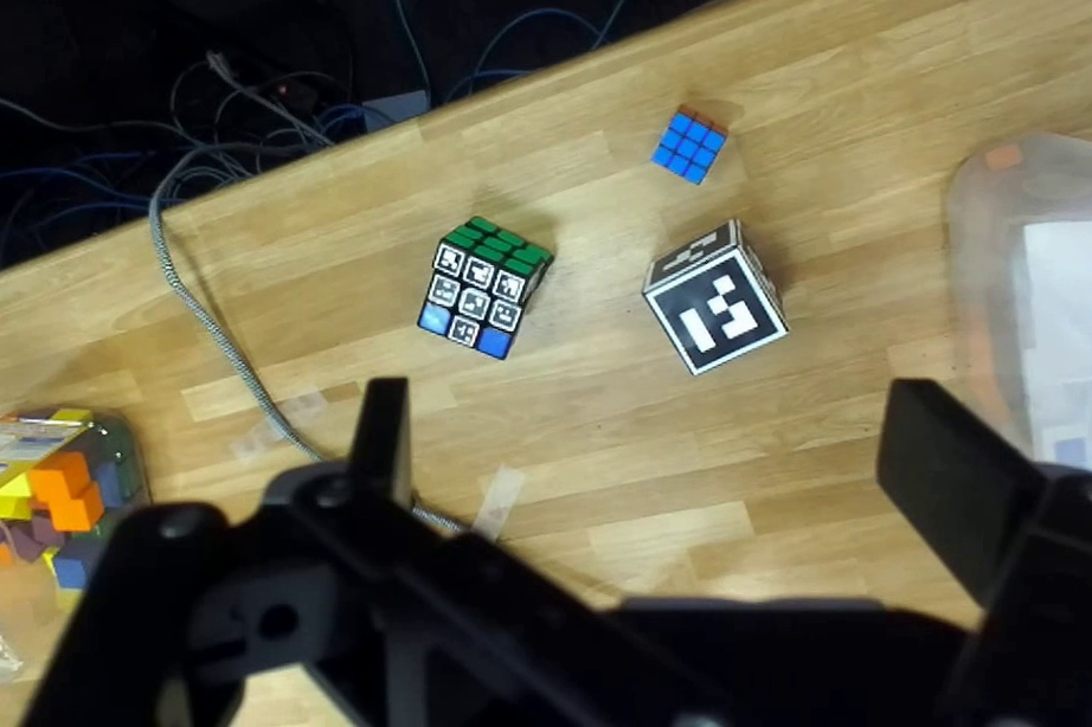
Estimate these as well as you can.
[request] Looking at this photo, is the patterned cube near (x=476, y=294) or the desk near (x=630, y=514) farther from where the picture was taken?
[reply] desk
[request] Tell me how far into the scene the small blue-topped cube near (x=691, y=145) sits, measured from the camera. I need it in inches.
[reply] 18.3
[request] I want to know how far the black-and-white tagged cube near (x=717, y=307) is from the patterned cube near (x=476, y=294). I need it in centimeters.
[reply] 13.1
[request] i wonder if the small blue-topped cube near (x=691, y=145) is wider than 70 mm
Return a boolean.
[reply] false
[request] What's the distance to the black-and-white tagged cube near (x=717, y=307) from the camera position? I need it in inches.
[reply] 18.2
